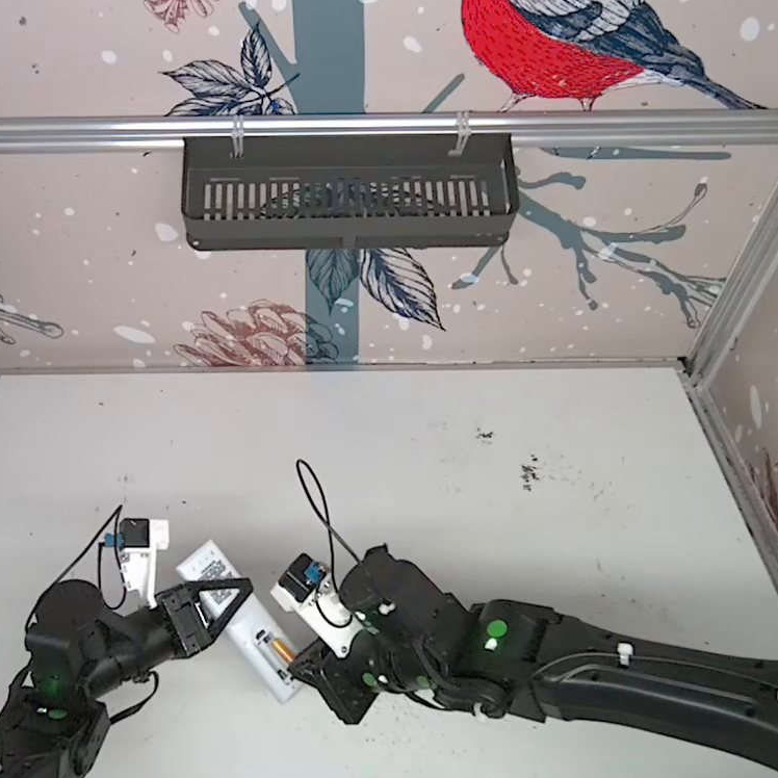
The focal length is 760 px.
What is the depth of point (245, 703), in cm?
88.8
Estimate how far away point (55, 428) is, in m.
1.188
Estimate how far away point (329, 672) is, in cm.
67.2
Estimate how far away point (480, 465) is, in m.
1.124
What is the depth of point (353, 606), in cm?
60.3
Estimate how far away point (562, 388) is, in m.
1.232
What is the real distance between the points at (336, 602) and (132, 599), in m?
0.315
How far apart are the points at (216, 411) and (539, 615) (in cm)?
73.4
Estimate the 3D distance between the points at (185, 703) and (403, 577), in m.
0.430
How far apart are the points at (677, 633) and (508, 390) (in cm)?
44.6
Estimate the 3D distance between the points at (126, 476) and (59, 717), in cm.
50.2
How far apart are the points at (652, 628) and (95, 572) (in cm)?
68.2
